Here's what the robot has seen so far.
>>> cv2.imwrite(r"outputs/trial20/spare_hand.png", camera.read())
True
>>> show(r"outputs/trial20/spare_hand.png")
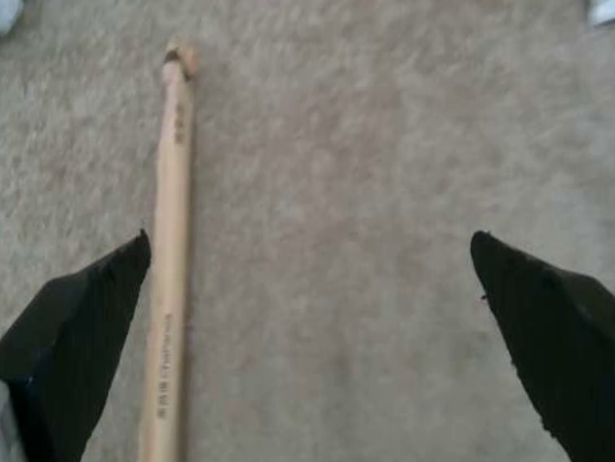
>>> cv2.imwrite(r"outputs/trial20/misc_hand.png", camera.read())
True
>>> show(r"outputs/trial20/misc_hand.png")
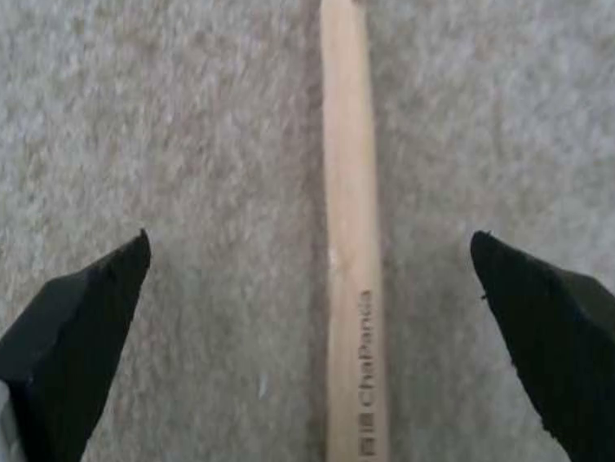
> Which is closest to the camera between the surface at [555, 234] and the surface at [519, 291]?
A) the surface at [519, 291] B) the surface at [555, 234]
A)
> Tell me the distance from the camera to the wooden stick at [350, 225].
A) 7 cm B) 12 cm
B)
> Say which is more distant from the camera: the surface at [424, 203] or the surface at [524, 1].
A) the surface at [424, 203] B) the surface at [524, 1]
B)
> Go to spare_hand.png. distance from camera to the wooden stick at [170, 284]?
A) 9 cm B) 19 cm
B)
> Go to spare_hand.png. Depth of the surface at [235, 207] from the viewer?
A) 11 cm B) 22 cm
B)
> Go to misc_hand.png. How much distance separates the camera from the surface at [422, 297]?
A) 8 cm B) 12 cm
B)
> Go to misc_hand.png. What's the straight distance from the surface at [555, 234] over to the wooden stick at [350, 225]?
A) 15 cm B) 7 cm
B)
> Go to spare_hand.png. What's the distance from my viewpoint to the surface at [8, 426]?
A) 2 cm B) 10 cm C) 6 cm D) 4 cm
C)
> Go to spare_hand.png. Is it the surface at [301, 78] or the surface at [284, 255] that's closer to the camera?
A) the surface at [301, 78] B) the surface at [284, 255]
B)
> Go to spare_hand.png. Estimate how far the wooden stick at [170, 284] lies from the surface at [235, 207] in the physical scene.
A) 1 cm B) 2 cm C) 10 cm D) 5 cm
D)
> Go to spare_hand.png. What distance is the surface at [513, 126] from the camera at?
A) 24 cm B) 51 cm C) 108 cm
A)
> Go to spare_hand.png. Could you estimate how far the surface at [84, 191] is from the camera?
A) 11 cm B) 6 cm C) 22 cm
C)
